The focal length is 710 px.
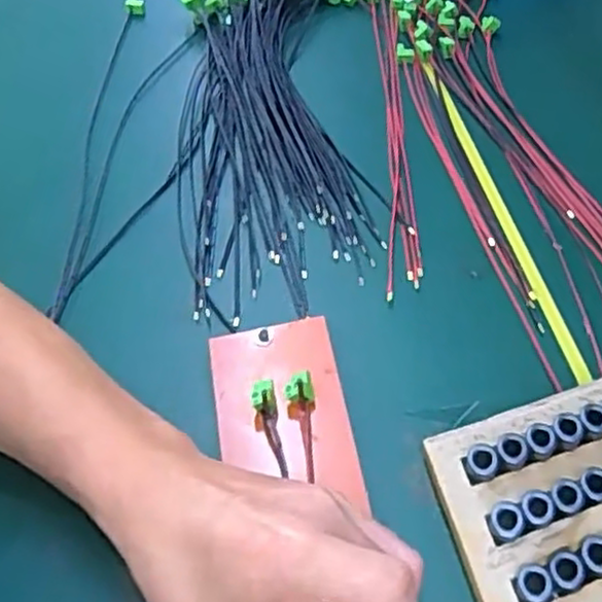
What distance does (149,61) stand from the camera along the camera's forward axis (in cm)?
66.1

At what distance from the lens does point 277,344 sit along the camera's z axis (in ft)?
1.497

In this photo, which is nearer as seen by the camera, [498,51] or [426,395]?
[426,395]

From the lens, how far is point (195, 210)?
0.529m

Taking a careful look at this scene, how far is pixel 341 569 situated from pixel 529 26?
57.4 cm

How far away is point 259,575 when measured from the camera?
1.032 feet

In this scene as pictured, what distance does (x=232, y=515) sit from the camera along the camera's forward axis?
33.4cm

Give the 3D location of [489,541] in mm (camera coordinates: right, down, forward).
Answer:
(98, 120, 375)

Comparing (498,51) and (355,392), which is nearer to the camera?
(355,392)

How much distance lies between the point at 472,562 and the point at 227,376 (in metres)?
0.170

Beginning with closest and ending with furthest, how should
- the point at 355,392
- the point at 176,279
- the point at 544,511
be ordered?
the point at 544,511 → the point at 355,392 → the point at 176,279

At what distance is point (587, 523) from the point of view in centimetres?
36.8

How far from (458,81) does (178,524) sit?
435mm

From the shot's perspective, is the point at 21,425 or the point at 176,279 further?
the point at 176,279

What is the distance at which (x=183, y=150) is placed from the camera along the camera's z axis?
564mm

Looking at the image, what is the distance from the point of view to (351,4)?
668 millimetres

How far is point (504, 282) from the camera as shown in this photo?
19.24 inches

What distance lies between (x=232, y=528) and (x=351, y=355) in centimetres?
16.2

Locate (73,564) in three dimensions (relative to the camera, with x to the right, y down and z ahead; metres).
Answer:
(-0.106, 0.124, 0.407)

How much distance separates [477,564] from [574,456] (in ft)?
0.267

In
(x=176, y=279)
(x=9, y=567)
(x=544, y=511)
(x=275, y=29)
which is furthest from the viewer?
(x=275, y=29)

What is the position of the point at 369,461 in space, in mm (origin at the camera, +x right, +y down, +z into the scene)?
(43, 90, 435)

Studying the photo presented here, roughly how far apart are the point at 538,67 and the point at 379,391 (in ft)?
1.256
